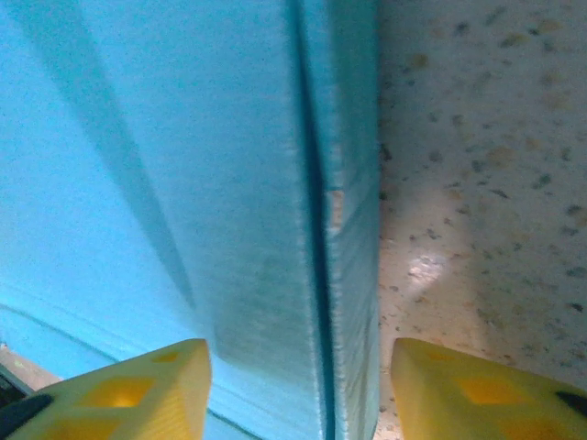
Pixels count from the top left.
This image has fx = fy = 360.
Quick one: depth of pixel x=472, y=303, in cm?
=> 8.5 centimeters
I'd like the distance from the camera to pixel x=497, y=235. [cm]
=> 7.6 centimeters
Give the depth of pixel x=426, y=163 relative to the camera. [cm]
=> 7.7 centimeters
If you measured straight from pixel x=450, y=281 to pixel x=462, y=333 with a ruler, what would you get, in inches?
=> 0.6 inches
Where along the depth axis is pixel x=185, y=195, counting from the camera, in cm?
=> 9.1 centimeters
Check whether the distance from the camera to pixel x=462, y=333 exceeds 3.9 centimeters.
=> yes
